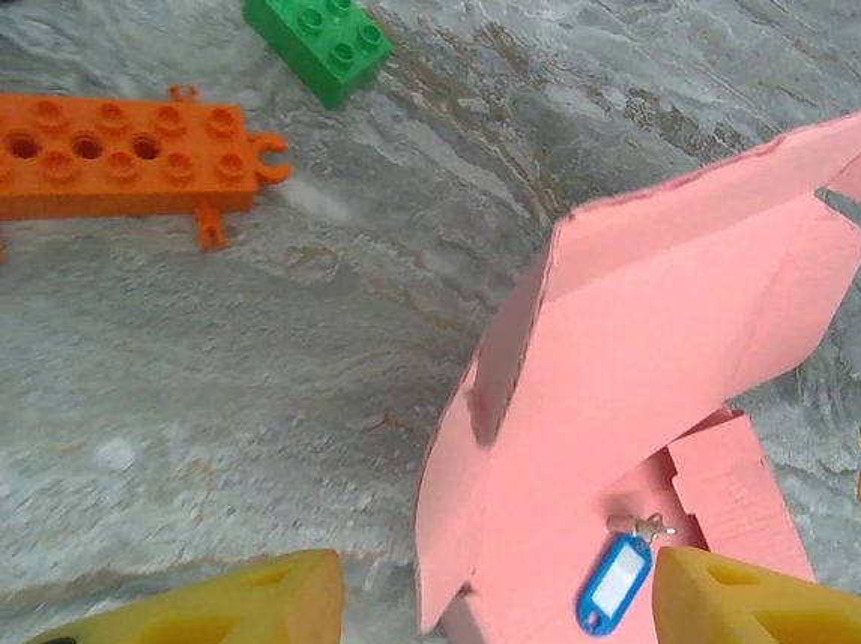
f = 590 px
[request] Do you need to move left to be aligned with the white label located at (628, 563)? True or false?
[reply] False.
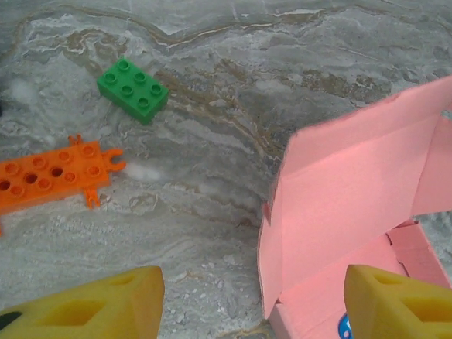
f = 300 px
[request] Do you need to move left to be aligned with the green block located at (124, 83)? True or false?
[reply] True.
